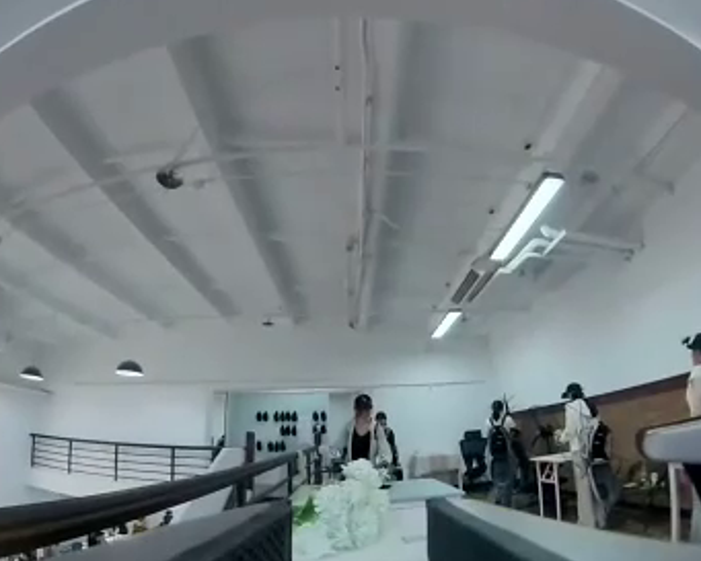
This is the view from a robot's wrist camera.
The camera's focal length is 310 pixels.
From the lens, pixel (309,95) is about 2.45 m away.
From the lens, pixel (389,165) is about 2.98 m away.
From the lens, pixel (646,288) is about 2.60 m away.
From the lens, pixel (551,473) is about 2.75 m away.
